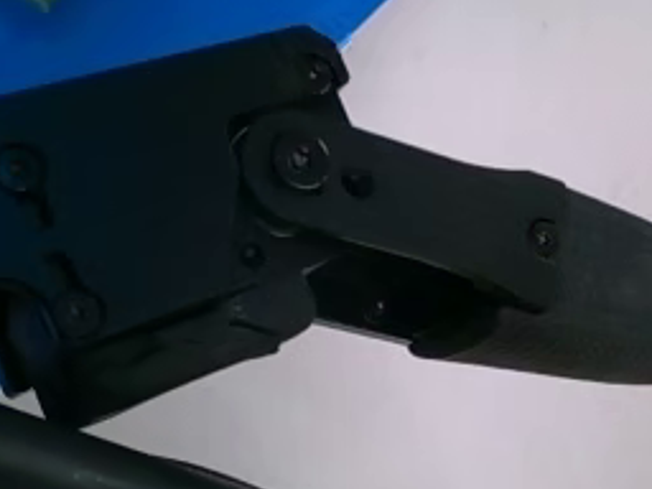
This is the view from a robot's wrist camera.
From the look of it, the point at [261, 401] is 32.2 centimeters from the camera.
From the camera, the point at [401, 120] is more distant than the point at [59, 199] by 26.3 centimeters.
From where the picture was taken, the point at [263, 202] is about 8.3 centimeters away.
In the real scene, the point at [261, 401] and the point at [401, 120] are separated by 10.4 centimeters, point to point.
The 3D distance between the point at [100, 179] and the point at [263, 202] comes to 1.3 centimeters.
